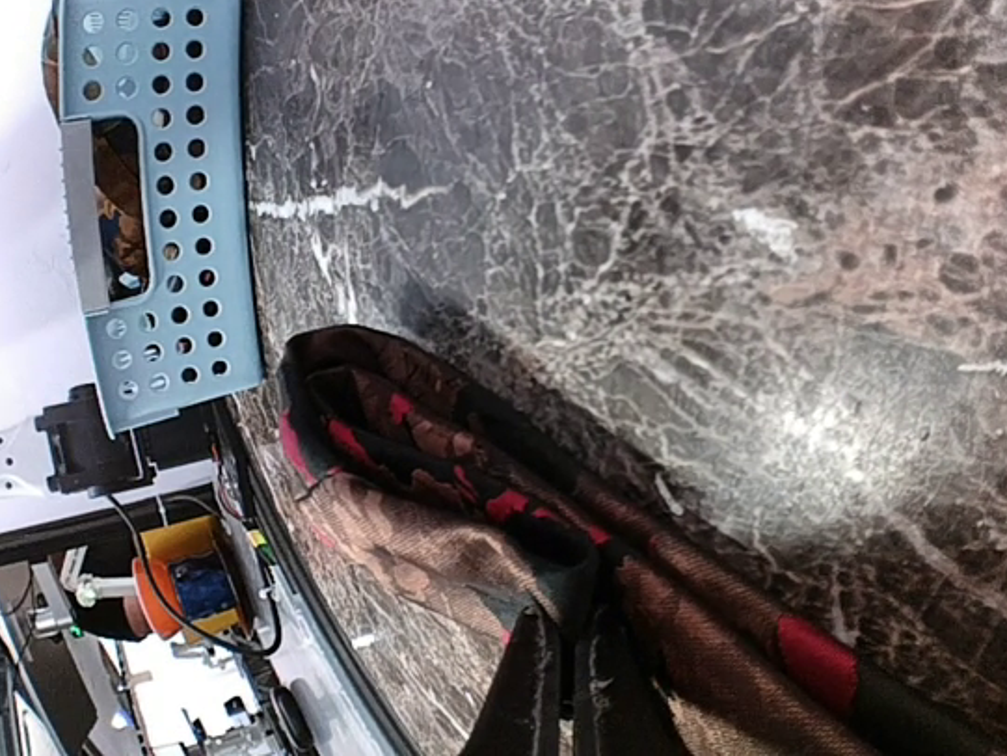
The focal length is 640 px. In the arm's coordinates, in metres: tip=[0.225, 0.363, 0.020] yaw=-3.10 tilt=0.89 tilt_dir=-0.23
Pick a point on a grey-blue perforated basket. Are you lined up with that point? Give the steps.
Grey-blue perforated basket: pixel (147, 53)
Where the gripper would land if it went straight down: (613, 606)
Gap right in the image ≈ -0.231 m
Gap up in the image ≈ 0.129 m
Image right, in the arm's axes = (cos(yaw), sin(yaw)) = (cos(-3.10), sin(-3.10)) = (-0.999, -0.042)
Image up, in the arm's axes = (-sin(yaw), cos(yaw)) = (0.042, -0.999)
Move = gap right × image right + gap up × image up = -0.231 × (-0.999, -0.042) + 0.129 × (0.042, -0.999) = (0.236, -0.119) m
New position = tip + move = (0.225, 0.363) + (0.236, -0.119) = (0.461, 0.244) m
Length of the move = √(0.236² + (-0.119)²) = 0.264 m
Lined up (within 0.02 m)? 0.264 ≥ 0.02, so no
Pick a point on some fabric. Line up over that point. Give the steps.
Fabric: pixel (438, 485)
Where the gripper would land if it went straight down: (613, 606)
Gap right in the image ≈ -0.024 m
Gap up in the image ≈ 0.020 m
Image right, in the arm's axes = (cos(yaw), sin(yaw)) = (cos(-3.10), sin(-3.10)) = (-0.999, -0.042)
Image up, in the arm's axes = (-sin(yaw), cos(yaw)) = (0.042, -0.999)
Move = gap right × image right + gap up × image up = -0.024 × (-0.999, -0.042) + 0.020 × (0.042, -0.999) = (0.025, -0.019) m
New position = tip + move = (0.225, 0.363) + (0.025, -0.019) = (0.250, 0.344) m
Length of the move = √(0.025² + (-0.019)²) = 0.031 m
Already lined up (within 0.02 m)? 0.031 ≥ 0.02, so no
